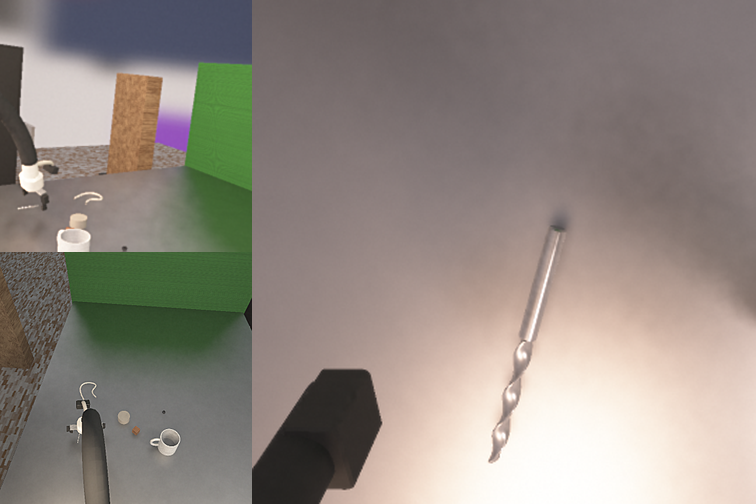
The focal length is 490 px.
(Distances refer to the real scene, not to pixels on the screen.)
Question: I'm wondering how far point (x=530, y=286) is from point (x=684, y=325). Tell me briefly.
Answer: About 0.042 m apart.

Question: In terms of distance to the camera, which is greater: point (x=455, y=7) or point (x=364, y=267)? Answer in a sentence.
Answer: Point (x=364, y=267) is deeper.

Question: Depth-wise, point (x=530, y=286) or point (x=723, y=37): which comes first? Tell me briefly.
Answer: Going with point (x=723, y=37).

